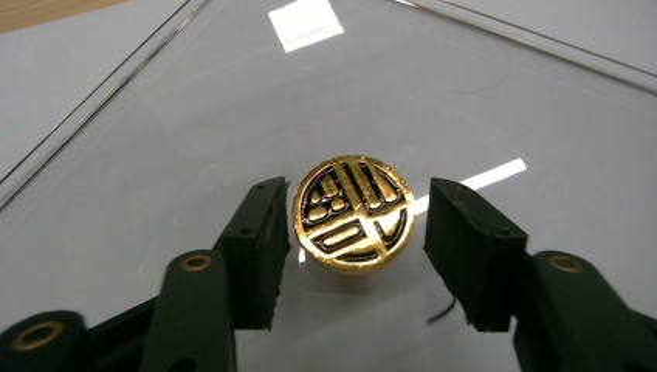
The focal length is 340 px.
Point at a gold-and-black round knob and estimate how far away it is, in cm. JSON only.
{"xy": [352, 213], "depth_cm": 9.0}
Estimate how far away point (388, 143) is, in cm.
14.0
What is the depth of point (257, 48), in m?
0.164
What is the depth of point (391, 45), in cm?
16.3
